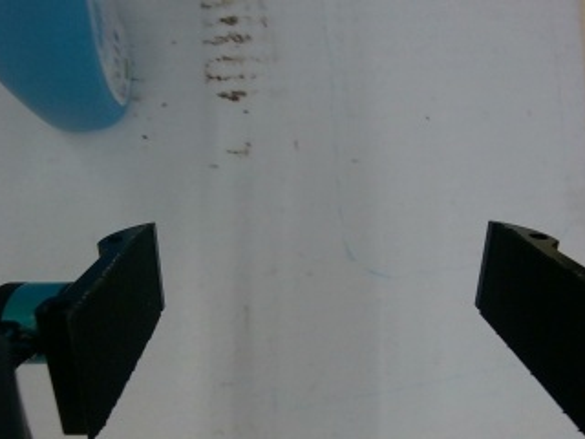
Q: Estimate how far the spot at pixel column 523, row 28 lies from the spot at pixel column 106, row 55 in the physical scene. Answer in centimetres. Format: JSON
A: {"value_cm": 28.4}
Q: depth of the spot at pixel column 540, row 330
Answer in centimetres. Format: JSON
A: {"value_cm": 8.5}
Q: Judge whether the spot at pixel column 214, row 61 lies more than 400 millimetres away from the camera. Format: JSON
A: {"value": false}
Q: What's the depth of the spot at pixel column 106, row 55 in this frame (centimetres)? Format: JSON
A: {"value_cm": 16.3}
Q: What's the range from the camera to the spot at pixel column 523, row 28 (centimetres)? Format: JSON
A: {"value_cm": 29.1}
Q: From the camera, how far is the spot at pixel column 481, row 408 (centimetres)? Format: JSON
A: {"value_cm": 27.4}
